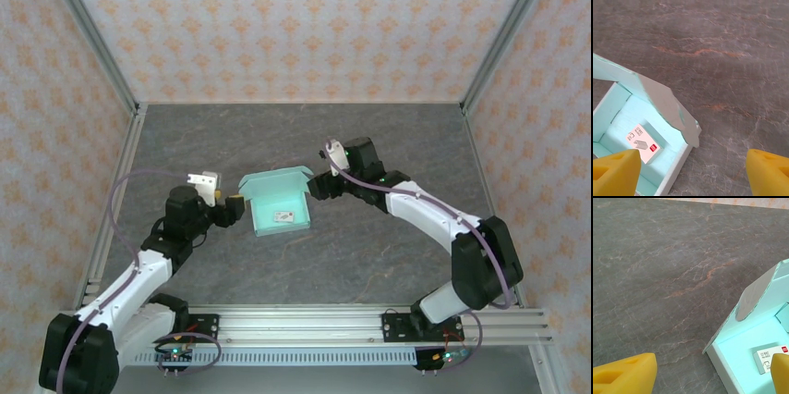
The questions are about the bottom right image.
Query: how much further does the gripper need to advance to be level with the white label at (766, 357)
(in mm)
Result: About 107 millimetres.
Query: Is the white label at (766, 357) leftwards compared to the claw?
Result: no
